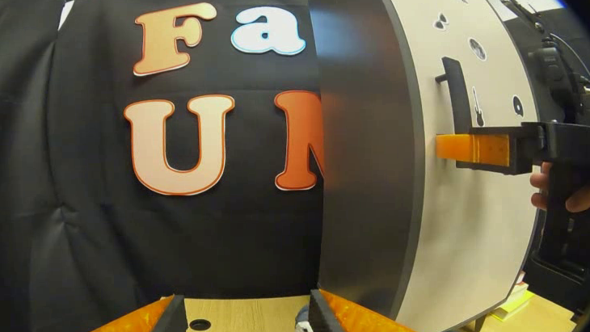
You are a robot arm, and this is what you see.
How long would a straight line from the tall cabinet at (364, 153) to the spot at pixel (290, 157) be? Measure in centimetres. 33 centimetres
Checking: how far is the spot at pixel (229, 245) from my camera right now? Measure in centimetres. 70 centimetres
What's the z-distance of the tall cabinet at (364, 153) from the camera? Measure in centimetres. 41 centimetres
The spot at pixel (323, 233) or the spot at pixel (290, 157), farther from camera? the spot at pixel (290, 157)
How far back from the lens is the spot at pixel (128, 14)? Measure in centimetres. 63 centimetres
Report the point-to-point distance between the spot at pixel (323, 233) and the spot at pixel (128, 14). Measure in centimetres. 103 centimetres
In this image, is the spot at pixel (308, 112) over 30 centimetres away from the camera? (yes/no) yes
